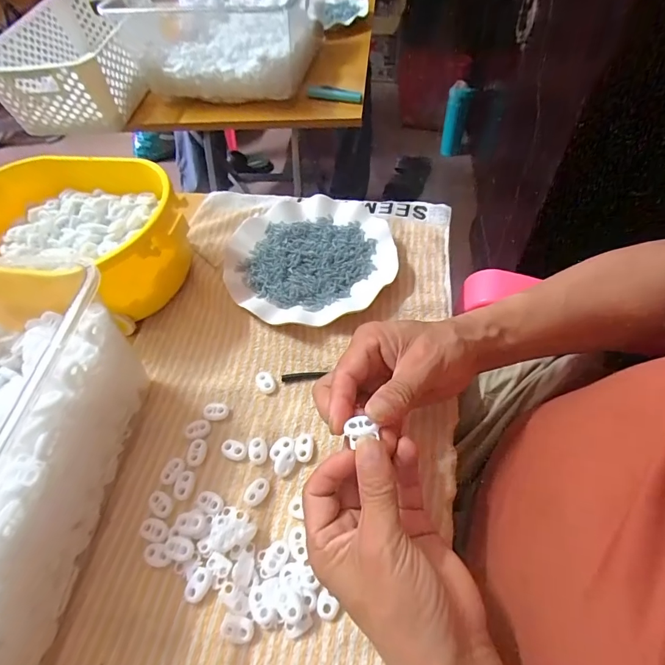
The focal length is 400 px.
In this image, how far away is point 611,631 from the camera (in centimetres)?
19.6

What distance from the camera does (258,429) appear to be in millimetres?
349

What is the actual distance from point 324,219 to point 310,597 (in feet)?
1.23

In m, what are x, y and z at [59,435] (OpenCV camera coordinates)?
(-0.175, 0.066, 0.256)

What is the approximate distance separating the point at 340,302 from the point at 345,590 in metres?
0.25

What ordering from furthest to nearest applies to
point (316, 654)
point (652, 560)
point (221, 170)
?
point (221, 170), point (316, 654), point (652, 560)

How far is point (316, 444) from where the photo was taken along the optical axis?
1.105 feet

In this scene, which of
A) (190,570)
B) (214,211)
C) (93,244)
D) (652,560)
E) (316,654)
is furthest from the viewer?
(214,211)

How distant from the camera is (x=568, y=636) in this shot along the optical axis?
0.21 metres

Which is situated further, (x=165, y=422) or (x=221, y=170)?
(x=221, y=170)

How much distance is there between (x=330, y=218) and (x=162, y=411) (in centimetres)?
28.2

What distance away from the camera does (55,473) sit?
0.840 ft

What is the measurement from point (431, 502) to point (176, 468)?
20.9cm

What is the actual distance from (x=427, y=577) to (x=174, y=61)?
0.80m

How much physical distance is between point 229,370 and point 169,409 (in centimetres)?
6.5

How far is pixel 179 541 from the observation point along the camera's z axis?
11.62 inches

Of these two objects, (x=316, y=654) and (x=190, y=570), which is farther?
(x=190, y=570)

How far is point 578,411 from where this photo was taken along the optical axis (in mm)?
282

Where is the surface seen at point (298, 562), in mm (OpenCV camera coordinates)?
(-24, 165, 288)

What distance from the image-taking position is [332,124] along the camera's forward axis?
2.200 ft

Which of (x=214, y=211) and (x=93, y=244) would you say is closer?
(x=93, y=244)

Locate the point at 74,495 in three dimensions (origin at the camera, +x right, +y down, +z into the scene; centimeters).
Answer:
(-18.5, 11.7, 28.7)

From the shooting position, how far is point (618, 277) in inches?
13.04
